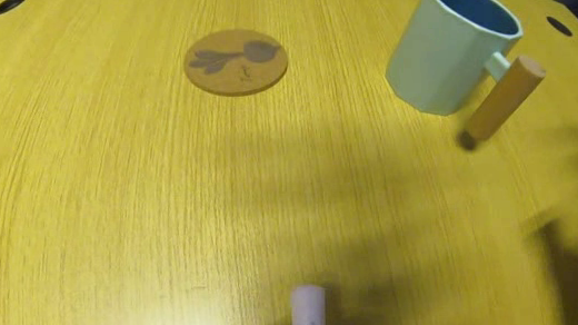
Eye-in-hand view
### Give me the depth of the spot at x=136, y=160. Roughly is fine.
Roughly 22 cm from the viewpoint.

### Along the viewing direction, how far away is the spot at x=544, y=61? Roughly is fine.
The depth is 38 cm.

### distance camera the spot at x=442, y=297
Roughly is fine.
19 cm from the camera.

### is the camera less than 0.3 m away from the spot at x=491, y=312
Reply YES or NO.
YES

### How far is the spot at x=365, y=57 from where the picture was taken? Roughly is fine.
Roughly 31 cm from the viewpoint.

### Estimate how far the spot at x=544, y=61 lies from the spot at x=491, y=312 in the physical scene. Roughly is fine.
roughly 39 cm

